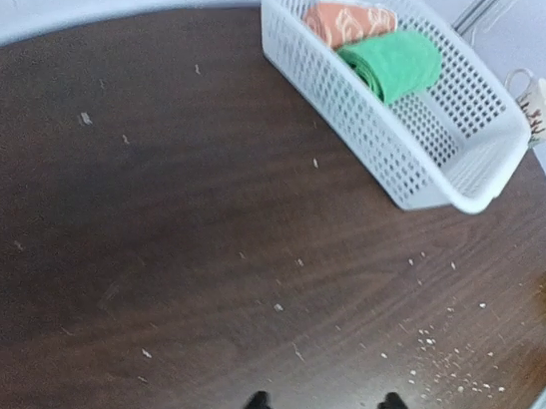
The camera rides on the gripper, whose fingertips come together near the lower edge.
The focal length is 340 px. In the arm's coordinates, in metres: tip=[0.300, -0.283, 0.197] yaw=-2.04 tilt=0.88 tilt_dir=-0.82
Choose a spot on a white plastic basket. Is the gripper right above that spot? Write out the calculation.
White plastic basket: at (448, 144)
Where the gripper would land: (235, 377)
Error right in the picture ~ 0.268 m
Error up in the picture ~ 0.311 m
Picture right, in the arm's axes = (cos(yaw), sin(yaw)) = (cos(-2.04), sin(-2.04)) = (-0.452, -0.892)
Picture up, in the arm's axes = (-sin(yaw), cos(yaw)) = (0.892, -0.452)
Move = error right * picture right + error up * picture up = 0.268 * (-0.452, -0.892) + 0.311 * (0.892, -0.452) = (0.156, -0.380) m
Goal = tip + move = (0.300, -0.283) + (0.156, -0.380) = (0.456, -0.663) m
Length of the move = sqrt(0.156**2 + (-0.380)**2) = 0.411 m
Lined up (within 0.02 m)? 0.411 >= 0.02, so no
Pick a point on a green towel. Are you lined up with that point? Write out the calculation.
Green towel: at (397, 64)
Where the gripper would land: (235, 377)
Error right in the picture ~ 0.138 m
Error up in the picture ~ 0.343 m
Picture right, in the arm's axes = (cos(yaw), sin(yaw)) = (cos(-2.04), sin(-2.04)) = (-0.452, -0.892)
Picture up, in the arm's axes = (-sin(yaw), cos(yaw)) = (0.892, -0.452)
Move = error right * picture right + error up * picture up = 0.138 * (-0.452, -0.892) + 0.343 * (0.892, -0.452) = (0.244, -0.278) m
Goal = tip + move = (0.300, -0.283) + (0.244, -0.278) = (0.544, -0.561) m
Length of the move = sqrt(0.244**2 + (-0.278)**2) = 0.370 m
Lined up (within 0.02 m)? 0.370 >= 0.02, so no
